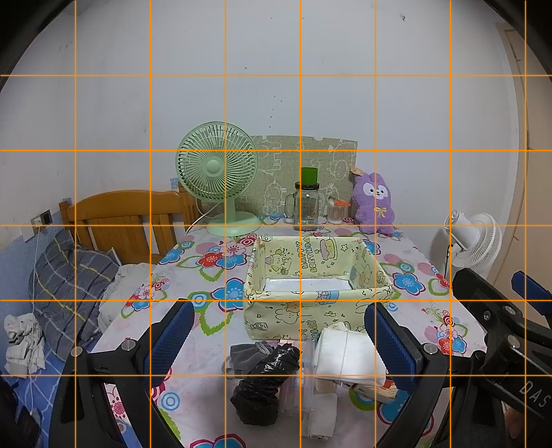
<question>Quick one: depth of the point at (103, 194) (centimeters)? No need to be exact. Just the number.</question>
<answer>70</answer>
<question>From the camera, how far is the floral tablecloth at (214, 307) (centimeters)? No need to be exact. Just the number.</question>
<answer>35</answer>
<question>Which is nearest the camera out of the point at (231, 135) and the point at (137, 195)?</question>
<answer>point at (231, 135)</answer>
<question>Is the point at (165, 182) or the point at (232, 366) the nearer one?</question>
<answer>point at (232, 366)</answer>
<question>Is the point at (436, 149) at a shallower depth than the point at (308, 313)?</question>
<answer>No</answer>
